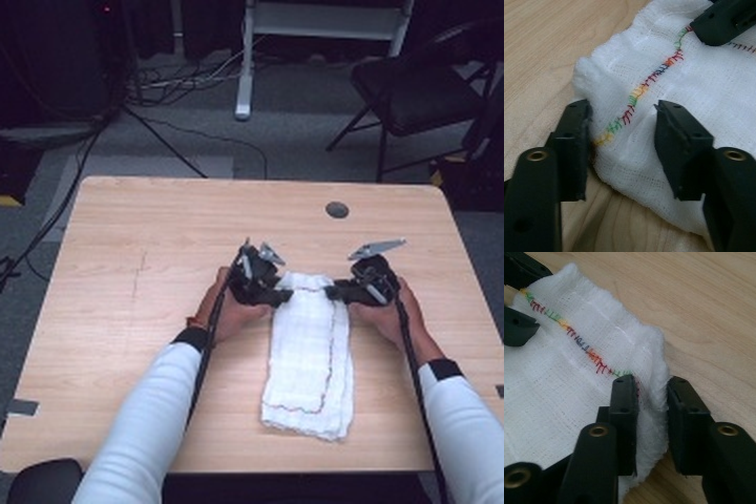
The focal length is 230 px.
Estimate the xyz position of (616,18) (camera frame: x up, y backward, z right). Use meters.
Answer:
(0.071, -0.149, -0.009)

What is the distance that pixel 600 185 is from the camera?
101 millimetres

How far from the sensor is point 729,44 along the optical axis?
13.3 centimetres

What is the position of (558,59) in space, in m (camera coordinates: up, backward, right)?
(0.038, -0.127, -0.041)

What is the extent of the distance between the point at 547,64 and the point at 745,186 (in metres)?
0.111

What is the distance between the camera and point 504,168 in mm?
97

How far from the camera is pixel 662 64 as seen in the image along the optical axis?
0.115 metres

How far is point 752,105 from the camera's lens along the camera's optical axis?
11.2cm

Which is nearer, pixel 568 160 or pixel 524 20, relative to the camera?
pixel 568 160

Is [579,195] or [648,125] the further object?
[648,125]

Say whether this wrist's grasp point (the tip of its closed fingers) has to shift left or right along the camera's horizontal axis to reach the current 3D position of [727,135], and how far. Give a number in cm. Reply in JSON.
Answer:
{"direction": "right", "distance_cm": 4.1}

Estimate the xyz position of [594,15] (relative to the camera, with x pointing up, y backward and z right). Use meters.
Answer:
(0.073, -0.147, -0.023)

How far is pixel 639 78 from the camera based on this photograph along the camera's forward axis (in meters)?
0.107

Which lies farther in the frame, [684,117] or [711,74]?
[711,74]

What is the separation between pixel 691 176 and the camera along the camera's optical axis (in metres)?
0.076

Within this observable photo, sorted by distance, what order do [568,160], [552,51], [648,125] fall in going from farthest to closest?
[552,51], [648,125], [568,160]

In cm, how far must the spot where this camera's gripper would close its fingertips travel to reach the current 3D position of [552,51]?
6.5

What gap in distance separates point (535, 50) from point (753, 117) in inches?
4.65

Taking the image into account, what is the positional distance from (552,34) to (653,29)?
6.0cm

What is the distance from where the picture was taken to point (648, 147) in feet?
0.308

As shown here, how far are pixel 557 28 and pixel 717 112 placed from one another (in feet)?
0.343

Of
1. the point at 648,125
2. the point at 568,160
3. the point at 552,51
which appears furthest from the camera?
the point at 552,51

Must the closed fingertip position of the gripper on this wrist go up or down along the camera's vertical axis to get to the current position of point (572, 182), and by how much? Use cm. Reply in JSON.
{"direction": "down", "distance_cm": 1.7}

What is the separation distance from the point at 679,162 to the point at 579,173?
0.110ft

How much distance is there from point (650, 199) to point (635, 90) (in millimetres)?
47

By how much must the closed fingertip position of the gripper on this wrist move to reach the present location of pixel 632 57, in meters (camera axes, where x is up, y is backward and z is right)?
(0.036, -0.002, 0.002)

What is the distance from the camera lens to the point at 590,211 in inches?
3.80
